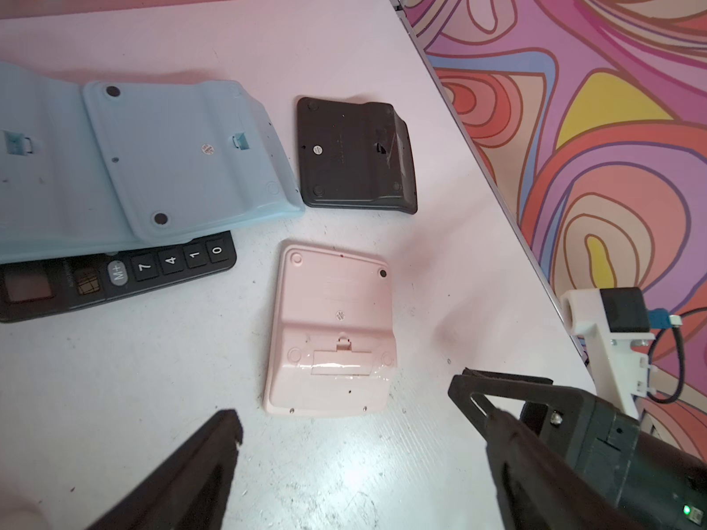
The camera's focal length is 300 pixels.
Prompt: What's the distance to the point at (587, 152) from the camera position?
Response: ~38.2 centimetres

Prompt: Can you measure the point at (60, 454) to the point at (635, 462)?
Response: ~36.1 centimetres

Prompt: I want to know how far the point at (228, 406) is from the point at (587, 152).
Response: ~49.9 centimetres

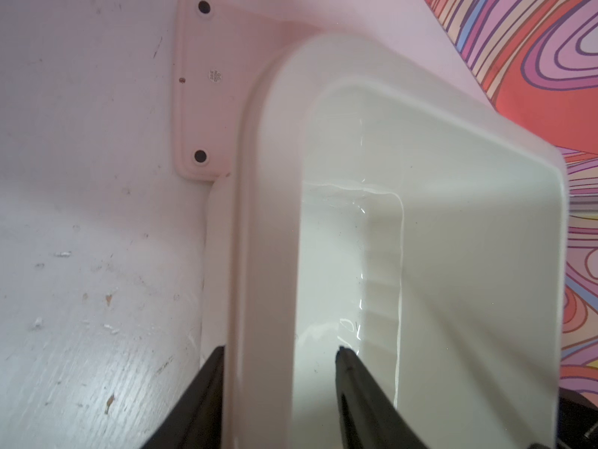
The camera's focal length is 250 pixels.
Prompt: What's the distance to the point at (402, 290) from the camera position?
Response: ~24.1 centimetres

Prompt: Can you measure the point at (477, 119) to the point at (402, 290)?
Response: ~16.0 centimetres

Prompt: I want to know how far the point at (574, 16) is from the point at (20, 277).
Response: ~60.7 centimetres

